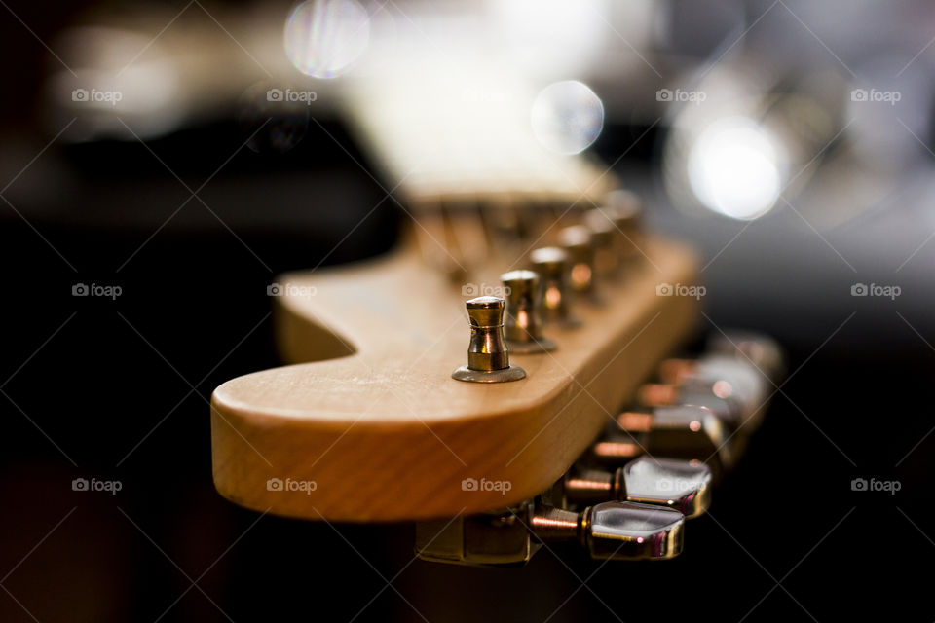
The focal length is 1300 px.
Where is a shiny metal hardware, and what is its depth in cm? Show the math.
Location: (553, 527)
Opposite edges: (415, 542), (682, 529)
Size in the image = √((682 - 415)² + (542 - 529)²) = 267 px
True size ≈ 3.9 cm
Distance = focal length × true size / size in the image = 1300 × 3.9 / 267 = 19.0 cm
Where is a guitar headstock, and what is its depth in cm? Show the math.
Location: (411, 394)
Opposite edges: (216, 449), (695, 301)
Size in the image = √((695 - 216)² + (449 - 301)²) = 501 px
True size ≈ 7.2 cm
Distance = focal length × true size / size in the image = 1300 × 7.2 / 501 = 18.7 cm
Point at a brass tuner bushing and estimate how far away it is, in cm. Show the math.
Location: (487, 345)
Opposite edges: (484, 296), (490, 382)
Size in the image = √((490 - 484)² + (382 - 296)²) = 86 px
True size ≈ 1.3 cm
Distance = focal length × true size / size in the image = 1300 × 1.3 / 86 = 19.7 cm
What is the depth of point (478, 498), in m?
0.17
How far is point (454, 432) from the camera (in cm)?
17.3
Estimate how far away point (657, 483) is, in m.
0.20
